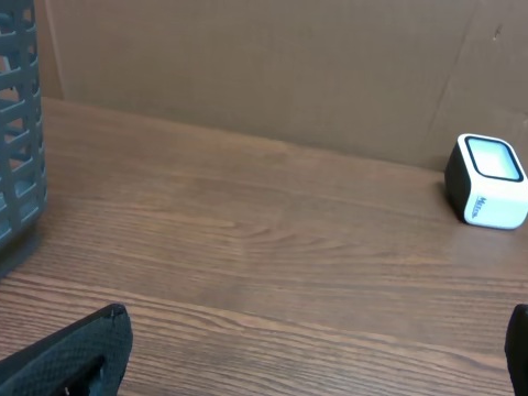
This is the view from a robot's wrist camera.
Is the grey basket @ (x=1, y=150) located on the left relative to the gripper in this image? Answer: yes
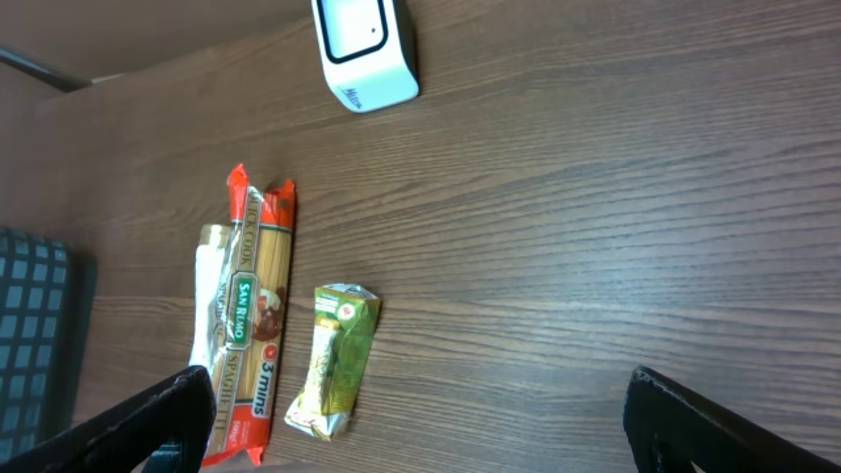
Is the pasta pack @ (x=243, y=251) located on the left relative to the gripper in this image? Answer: yes
